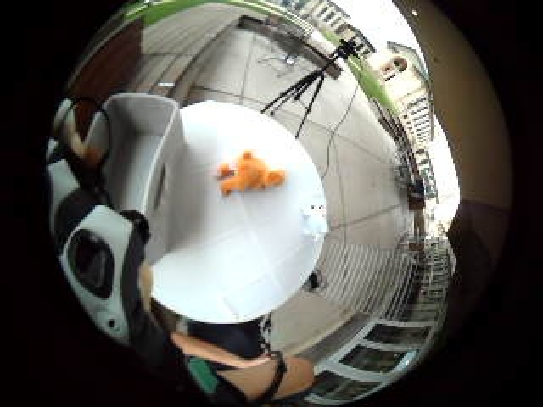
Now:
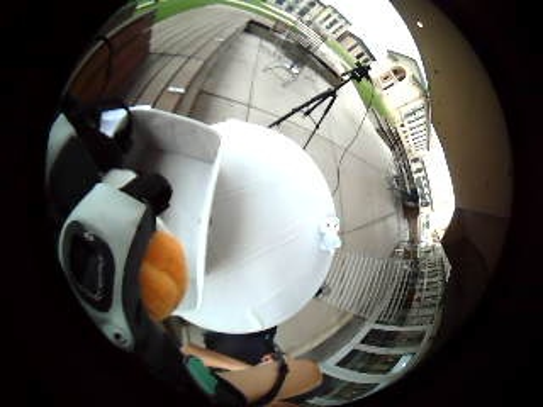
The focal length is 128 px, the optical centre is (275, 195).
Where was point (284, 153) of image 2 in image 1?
[260, 129]
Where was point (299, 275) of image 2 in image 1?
[279, 263]
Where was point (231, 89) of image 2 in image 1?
[224, 82]
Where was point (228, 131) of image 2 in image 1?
[201, 109]
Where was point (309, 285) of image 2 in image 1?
[294, 272]
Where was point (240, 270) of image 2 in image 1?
[207, 251]
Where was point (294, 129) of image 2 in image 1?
[288, 118]
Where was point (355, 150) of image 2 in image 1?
[356, 139]
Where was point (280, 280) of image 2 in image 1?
[256, 267]
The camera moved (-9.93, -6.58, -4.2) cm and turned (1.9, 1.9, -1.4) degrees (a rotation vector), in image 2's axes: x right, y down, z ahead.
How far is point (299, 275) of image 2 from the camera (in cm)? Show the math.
Same point in image 1: (279, 263)
Lens distortion: too large to triangulate
Depth ~ 44.7 cm
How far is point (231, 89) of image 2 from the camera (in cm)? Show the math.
Same point in image 1: (224, 82)
Lens distortion: too large to triangulate
Depth ~ 124.5 cm
